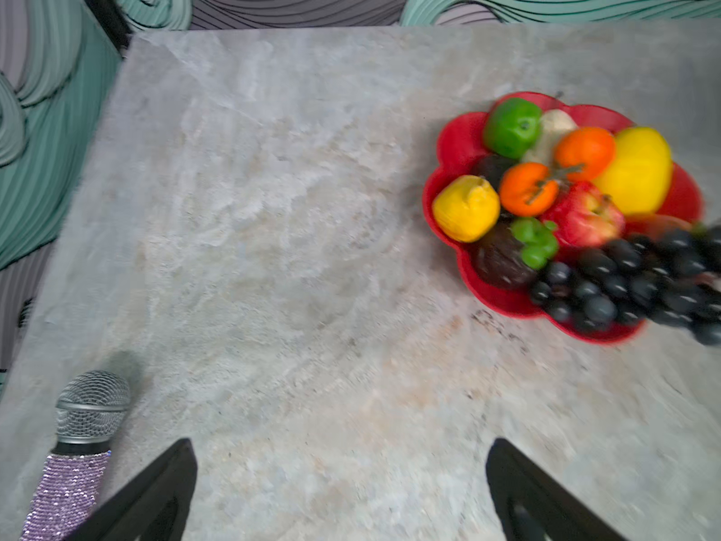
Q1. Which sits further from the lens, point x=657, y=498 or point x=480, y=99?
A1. point x=480, y=99

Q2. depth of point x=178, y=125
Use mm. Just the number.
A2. 391

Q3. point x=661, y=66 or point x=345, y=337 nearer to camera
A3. point x=345, y=337

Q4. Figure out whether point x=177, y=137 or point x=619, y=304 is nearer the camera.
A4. point x=619, y=304

